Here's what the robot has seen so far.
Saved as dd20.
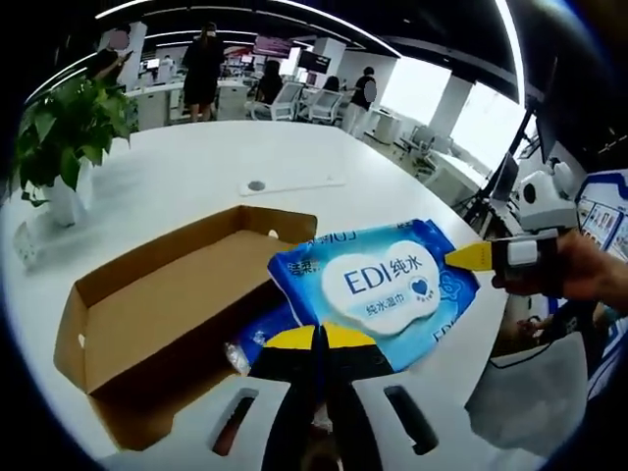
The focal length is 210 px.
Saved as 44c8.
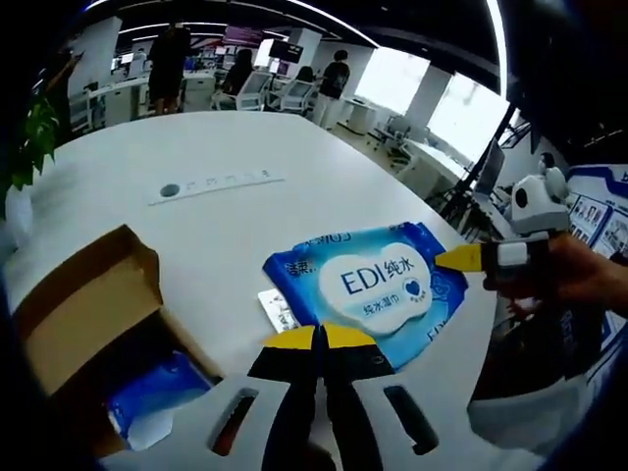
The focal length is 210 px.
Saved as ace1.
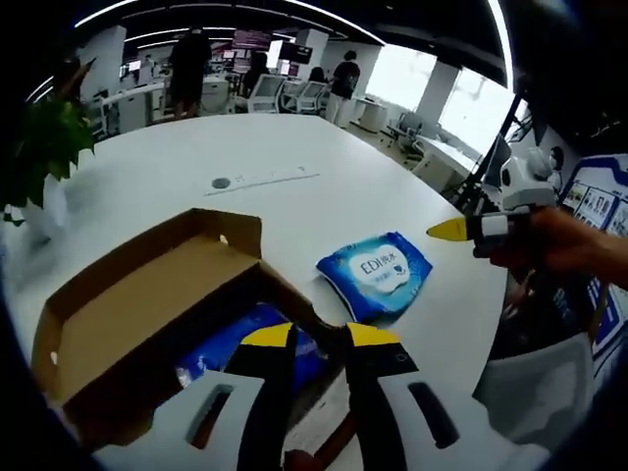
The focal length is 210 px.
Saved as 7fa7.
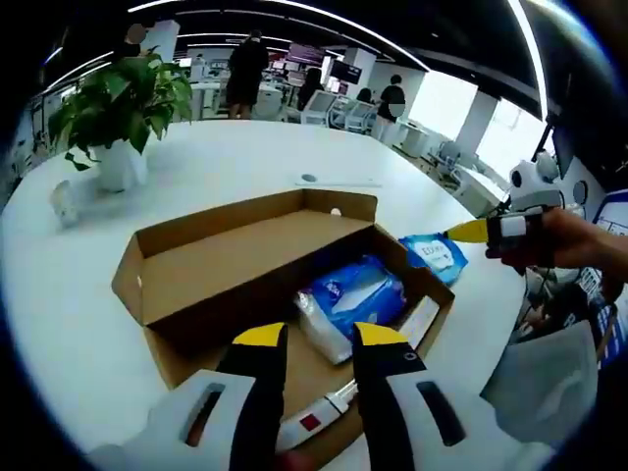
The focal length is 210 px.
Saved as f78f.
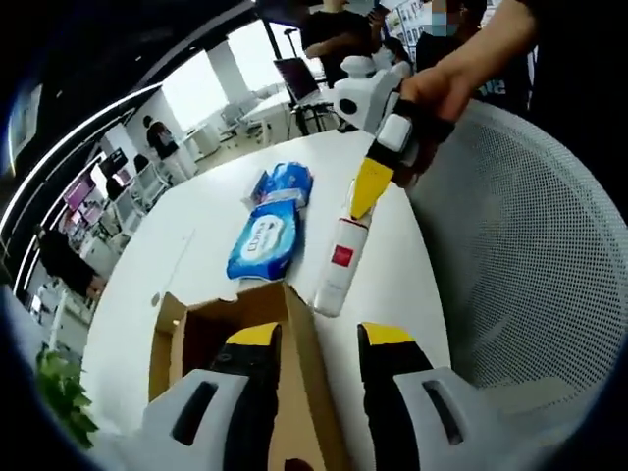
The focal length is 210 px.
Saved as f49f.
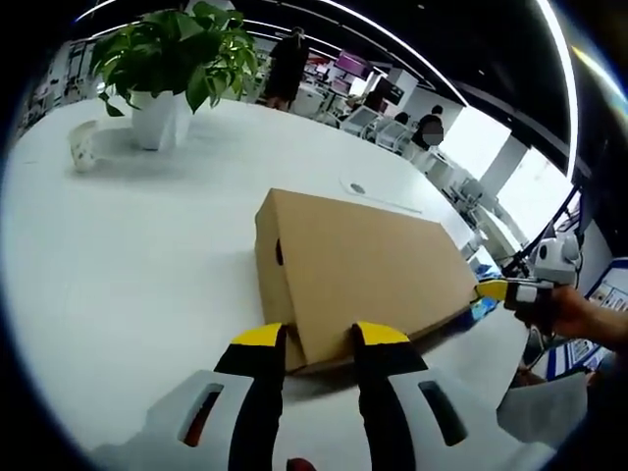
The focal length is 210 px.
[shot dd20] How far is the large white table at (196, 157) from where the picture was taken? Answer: ~0.477 m.
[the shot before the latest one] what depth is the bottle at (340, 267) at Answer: ~0.166 m.
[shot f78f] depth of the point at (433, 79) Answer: ~0.156 m.
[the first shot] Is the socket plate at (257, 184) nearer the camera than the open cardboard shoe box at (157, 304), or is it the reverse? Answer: The open cardboard shoe box.
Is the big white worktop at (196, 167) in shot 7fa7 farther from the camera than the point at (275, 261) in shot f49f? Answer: Yes.
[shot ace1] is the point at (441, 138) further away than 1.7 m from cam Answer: Yes.
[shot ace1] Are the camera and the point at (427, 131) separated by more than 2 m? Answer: Yes.
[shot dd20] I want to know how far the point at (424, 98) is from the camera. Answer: ~3.888 m.
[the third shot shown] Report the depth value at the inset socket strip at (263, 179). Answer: ~0.440 m.
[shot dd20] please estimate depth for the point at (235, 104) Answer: ~2.346 m.
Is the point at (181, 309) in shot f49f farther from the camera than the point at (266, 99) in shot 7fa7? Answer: No.
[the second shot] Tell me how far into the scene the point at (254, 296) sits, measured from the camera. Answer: ~0.235 m.
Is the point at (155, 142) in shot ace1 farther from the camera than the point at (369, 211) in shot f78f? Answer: Yes.
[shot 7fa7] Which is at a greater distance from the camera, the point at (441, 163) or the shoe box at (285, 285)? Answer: The point at (441, 163).
